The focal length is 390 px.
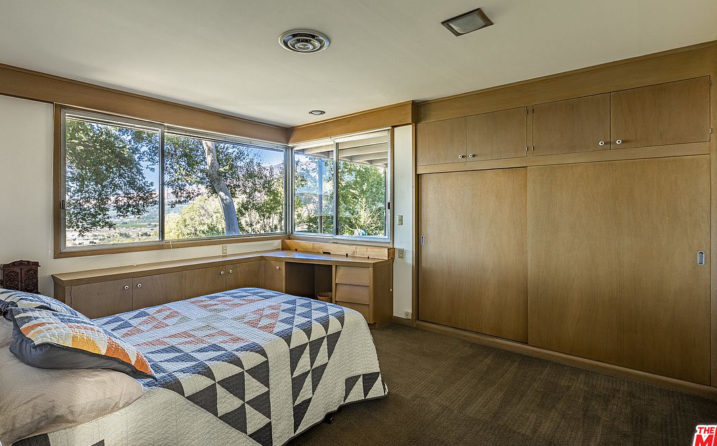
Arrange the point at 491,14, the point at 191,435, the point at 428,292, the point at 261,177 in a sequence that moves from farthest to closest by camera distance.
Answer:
the point at 261,177, the point at 428,292, the point at 491,14, the point at 191,435

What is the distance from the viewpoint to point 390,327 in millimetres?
4362

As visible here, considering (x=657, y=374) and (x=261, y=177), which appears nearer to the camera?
(x=657, y=374)

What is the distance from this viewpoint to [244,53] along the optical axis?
9.36 ft

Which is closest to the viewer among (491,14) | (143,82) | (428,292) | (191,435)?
(191,435)

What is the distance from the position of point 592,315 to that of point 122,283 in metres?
4.13

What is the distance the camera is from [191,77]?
11.1ft

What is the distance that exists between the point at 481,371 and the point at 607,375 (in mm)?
986

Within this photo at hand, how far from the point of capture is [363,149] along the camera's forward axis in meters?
4.88

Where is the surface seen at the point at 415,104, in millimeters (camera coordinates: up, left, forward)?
(1302, -623, 4258)

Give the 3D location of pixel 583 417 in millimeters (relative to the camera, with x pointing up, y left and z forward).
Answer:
(-1250, -1441, 2509)

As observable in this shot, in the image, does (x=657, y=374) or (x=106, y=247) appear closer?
(x=657, y=374)

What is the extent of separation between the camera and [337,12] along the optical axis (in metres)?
2.29

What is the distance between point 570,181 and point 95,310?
14.0 ft

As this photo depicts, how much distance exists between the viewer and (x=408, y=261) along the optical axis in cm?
441

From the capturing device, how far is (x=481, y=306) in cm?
389

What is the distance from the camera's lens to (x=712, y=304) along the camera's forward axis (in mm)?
2731

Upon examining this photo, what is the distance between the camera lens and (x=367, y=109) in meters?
4.58

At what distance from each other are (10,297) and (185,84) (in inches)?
91.6

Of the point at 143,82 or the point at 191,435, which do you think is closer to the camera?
the point at 191,435

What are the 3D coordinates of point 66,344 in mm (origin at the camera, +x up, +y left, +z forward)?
(-458, 1108, 1465)

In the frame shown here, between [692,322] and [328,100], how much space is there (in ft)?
11.9

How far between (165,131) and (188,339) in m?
2.91
